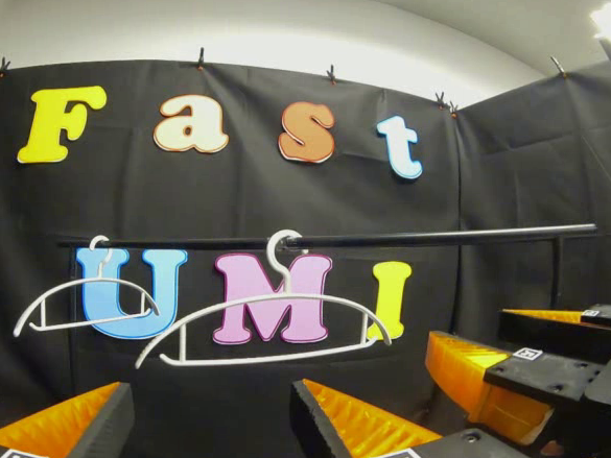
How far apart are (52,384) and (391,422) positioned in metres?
1.08

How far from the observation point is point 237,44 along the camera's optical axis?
1.15 m

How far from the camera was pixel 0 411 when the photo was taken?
1.896 feet

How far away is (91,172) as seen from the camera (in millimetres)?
841

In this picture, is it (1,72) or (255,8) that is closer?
(1,72)

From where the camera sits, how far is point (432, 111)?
119.4cm

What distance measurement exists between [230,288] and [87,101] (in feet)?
2.79

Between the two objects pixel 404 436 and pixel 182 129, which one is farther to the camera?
pixel 182 129

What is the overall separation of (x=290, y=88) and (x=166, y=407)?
4.241 ft

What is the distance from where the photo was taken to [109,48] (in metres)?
0.96

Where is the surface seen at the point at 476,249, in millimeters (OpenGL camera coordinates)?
(633, -79, -1100)

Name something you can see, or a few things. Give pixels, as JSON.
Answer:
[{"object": "black rail", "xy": [432, 237]}]

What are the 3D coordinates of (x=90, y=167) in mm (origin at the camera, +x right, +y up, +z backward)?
(-639, 222, -842)

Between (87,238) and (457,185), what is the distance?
4.149ft

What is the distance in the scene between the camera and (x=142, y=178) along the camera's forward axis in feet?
2.95

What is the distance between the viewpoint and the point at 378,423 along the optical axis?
0.10 m

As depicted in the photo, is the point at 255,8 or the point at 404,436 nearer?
the point at 404,436

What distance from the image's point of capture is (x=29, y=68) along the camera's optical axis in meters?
0.80
